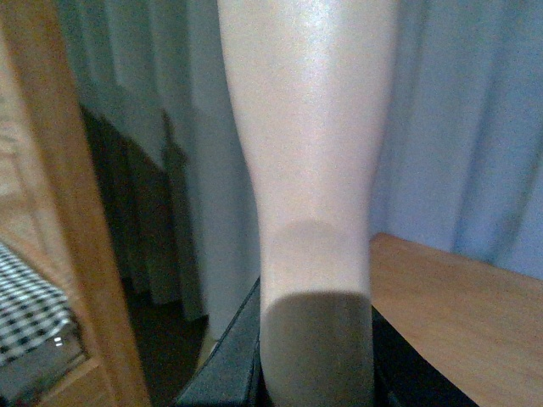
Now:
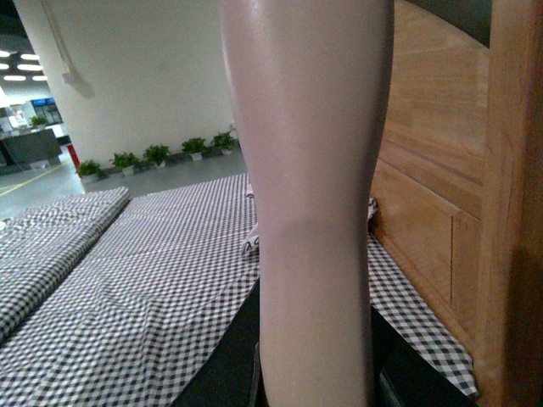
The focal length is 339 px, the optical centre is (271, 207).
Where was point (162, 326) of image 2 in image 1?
out of view
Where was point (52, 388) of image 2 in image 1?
out of view
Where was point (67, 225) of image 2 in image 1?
out of view
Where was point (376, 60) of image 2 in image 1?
moved
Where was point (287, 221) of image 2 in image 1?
moved
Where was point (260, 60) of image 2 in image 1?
moved
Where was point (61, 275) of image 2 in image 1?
out of view
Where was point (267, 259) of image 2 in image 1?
moved
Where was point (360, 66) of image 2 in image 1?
moved
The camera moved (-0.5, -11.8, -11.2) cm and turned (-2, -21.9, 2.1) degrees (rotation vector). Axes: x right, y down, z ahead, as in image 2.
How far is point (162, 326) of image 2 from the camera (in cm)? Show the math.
Match in image 1: out of view, so can't triangulate
Estimated depth ≈ 75.5 cm
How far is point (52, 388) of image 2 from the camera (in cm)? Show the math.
Match in image 1: out of view, so can't triangulate
Estimated depth ≈ 64.3 cm
